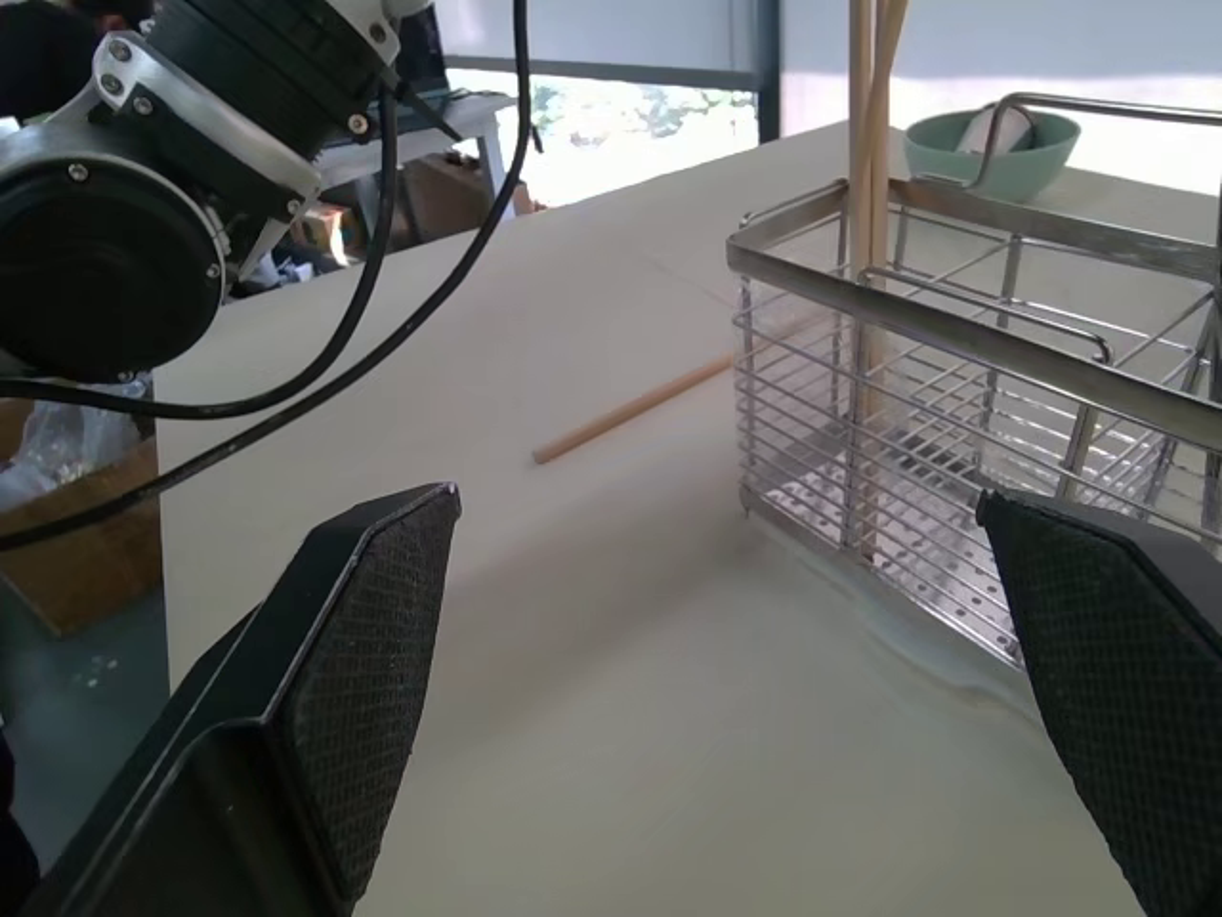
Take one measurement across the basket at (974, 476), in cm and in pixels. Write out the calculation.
Actual span: about 16.3 cm
Edges: (974, 195), (974, 640)
Span in the image = 640 - 195 = 445 px
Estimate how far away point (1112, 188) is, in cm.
61.5
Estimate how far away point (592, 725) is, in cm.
28.5
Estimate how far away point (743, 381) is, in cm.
32.3
